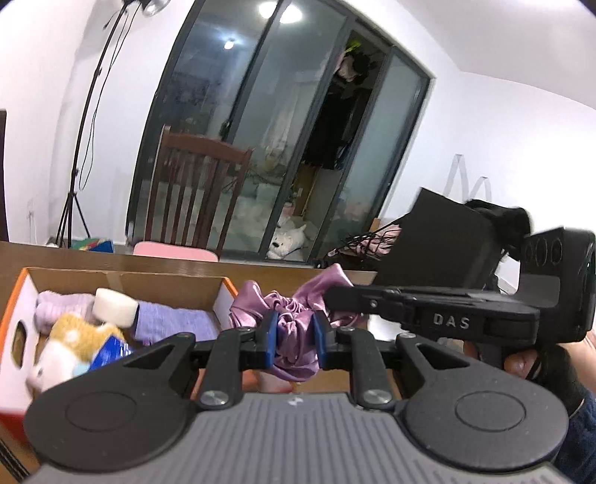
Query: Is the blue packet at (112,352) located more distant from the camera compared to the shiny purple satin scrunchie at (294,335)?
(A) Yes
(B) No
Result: (A) Yes
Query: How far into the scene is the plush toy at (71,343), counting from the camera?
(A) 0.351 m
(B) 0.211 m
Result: (B) 0.211 m
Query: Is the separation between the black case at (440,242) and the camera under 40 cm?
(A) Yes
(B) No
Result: (B) No
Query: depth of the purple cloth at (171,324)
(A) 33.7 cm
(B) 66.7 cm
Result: (A) 33.7 cm
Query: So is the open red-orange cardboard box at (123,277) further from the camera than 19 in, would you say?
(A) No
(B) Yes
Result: (A) No
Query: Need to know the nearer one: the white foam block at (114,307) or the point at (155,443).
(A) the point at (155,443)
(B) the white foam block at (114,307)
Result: (A) the point at (155,443)
